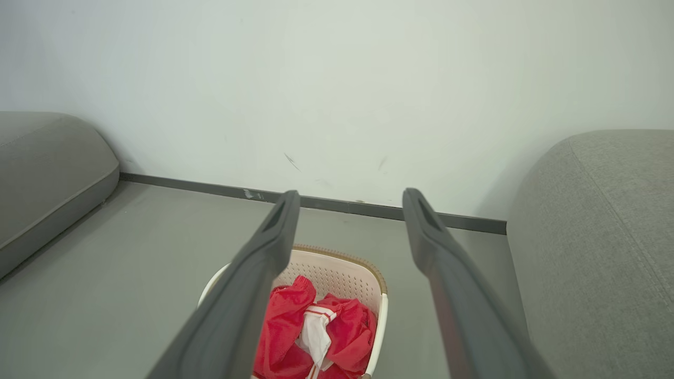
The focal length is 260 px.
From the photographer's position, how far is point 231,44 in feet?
1.842

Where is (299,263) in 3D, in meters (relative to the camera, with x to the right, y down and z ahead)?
(-0.080, 0.158, 0.531)

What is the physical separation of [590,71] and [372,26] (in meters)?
0.360

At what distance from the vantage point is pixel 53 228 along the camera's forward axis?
0.723 metres

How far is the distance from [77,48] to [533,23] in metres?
1.124

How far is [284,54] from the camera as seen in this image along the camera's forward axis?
1.768 ft

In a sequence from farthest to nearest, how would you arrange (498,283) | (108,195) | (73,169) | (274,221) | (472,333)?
(108,195) → (73,169) → (498,283) → (274,221) → (472,333)

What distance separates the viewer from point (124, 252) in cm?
75.5

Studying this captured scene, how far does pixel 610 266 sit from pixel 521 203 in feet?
0.765

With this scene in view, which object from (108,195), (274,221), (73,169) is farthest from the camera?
(108,195)

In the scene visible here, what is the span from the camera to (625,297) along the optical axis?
0.225 meters

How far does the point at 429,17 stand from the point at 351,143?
296 millimetres

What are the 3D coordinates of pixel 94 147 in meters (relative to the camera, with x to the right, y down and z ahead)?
(-0.839, -0.136, 0.853)

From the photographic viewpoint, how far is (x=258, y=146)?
0.730 m

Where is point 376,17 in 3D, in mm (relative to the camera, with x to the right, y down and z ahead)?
(65, -295, 444)

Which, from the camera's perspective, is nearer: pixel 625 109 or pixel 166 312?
pixel 625 109

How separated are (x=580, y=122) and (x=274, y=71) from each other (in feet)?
1.971

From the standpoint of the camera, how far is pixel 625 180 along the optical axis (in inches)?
11.34

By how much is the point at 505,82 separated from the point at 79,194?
116.9 cm

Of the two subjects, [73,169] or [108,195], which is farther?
[108,195]

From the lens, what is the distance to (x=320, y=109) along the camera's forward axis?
595 millimetres

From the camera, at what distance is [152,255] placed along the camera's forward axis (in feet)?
2.417

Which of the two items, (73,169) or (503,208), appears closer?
(503,208)
